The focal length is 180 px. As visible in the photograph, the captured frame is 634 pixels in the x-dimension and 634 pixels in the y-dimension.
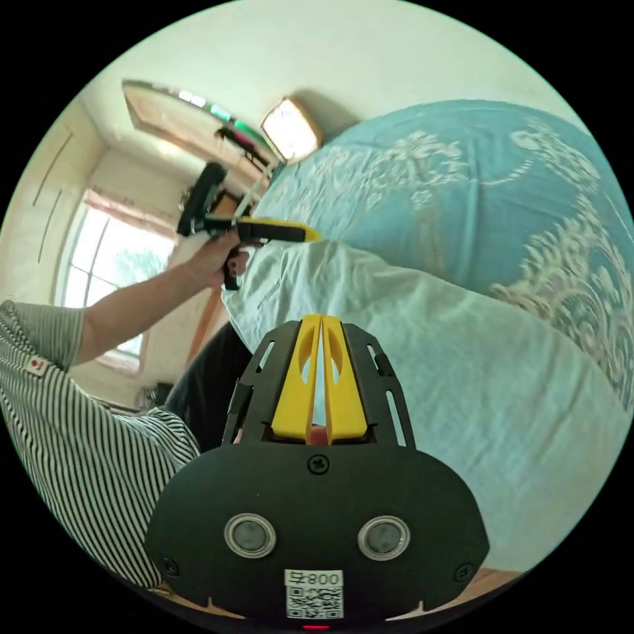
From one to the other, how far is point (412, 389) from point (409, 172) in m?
0.498

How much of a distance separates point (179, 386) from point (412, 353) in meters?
0.664

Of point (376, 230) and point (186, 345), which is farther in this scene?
point (186, 345)

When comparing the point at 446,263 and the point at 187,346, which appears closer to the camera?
the point at 446,263

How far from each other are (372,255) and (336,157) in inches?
27.04

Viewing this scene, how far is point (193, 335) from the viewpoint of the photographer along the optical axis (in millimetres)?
3561

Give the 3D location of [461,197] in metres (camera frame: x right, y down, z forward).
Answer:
(0.273, -0.238, 0.239)

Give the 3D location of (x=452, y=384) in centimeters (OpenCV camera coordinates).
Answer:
(16.2, 7.5, 18.3)

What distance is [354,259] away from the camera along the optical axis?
347 mm

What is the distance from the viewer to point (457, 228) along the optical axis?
23.9cm

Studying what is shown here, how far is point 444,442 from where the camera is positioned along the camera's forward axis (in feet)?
0.536

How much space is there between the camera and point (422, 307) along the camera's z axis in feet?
0.783

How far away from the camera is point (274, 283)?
1.726 feet

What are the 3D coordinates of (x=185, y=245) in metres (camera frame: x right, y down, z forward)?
(-2.502, -1.446, 2.773)

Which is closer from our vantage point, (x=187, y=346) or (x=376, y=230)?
(x=376, y=230)

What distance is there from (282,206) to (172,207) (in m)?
3.235

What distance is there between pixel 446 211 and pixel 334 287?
26.9 centimetres

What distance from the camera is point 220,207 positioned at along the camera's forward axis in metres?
2.320

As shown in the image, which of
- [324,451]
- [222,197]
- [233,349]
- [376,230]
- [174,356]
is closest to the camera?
[324,451]

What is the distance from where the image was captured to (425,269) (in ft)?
0.870

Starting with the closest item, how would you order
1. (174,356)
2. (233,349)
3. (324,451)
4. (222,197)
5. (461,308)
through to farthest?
(324,451) → (461,308) → (233,349) → (222,197) → (174,356)

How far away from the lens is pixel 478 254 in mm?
207

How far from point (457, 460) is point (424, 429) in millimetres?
62
